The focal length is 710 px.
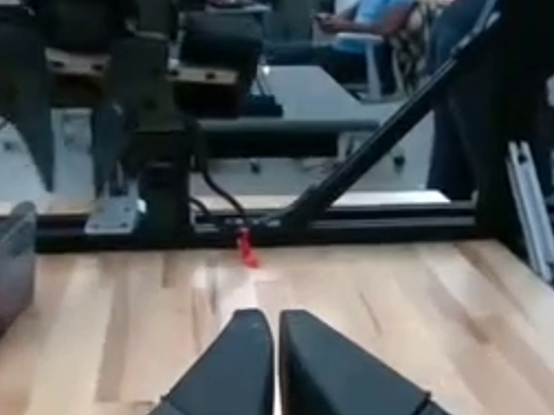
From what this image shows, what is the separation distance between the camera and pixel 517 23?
2.372 ft

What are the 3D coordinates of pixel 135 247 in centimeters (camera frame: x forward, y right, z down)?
(74.9, -15.3, 4.2)

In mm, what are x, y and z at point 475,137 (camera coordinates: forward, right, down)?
(784, 210, -75)

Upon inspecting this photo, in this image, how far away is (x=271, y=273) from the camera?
27.69 inches

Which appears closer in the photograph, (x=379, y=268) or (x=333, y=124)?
(x=379, y=268)

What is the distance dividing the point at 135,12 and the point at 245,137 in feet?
2.41

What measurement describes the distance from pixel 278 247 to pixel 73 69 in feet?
1.48

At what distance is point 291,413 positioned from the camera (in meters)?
0.09

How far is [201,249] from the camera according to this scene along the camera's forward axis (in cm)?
75.5

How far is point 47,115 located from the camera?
32.0 centimetres

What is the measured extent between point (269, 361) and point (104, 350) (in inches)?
19.45

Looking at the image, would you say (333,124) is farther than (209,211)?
Yes

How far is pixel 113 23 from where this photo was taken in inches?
13.31

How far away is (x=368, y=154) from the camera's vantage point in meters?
0.76

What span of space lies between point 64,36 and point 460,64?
498mm

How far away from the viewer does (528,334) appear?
23.35 inches

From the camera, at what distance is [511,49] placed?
0.73 meters

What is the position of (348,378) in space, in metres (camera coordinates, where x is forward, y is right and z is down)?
(0.081, 0.008, 0.019)

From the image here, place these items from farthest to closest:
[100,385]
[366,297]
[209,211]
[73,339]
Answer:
[209,211], [366,297], [73,339], [100,385]

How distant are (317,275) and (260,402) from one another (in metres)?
0.63

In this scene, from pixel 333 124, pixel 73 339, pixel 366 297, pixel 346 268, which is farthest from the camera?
pixel 333 124

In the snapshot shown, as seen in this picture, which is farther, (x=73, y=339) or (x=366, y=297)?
(x=366, y=297)

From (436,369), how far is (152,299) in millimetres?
252
